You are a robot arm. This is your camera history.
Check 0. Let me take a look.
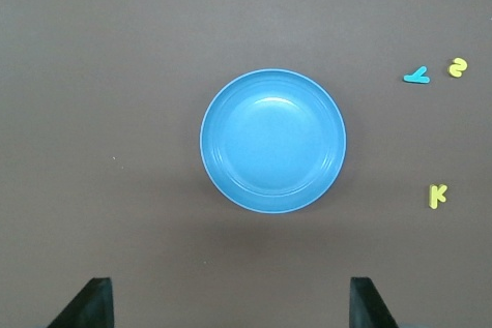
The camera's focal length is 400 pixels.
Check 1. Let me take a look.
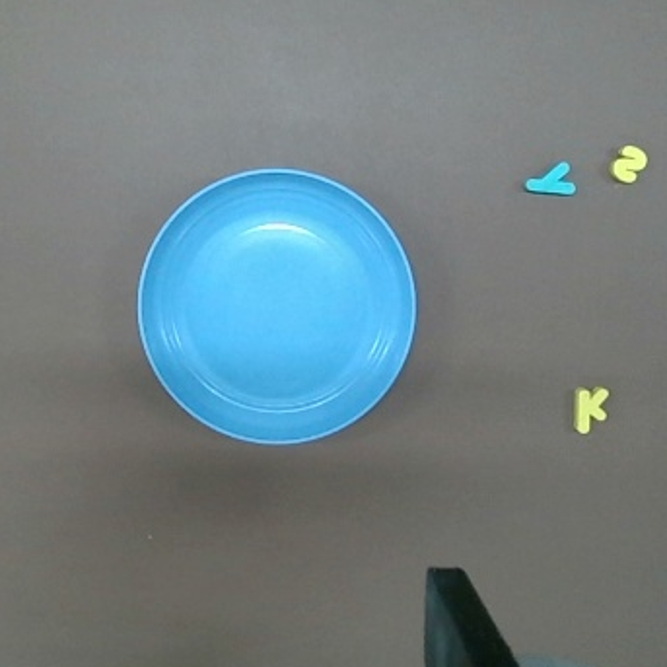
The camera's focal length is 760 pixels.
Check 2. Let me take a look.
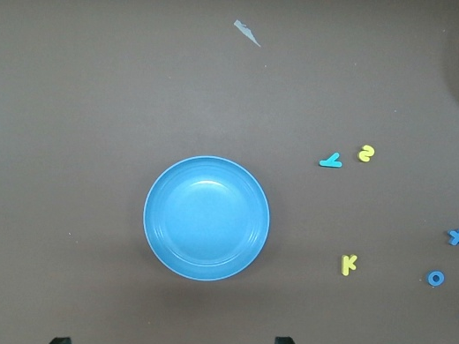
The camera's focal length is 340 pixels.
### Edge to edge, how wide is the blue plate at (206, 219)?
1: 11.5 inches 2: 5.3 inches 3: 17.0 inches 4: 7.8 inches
4

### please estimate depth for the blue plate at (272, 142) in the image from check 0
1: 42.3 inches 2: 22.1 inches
2

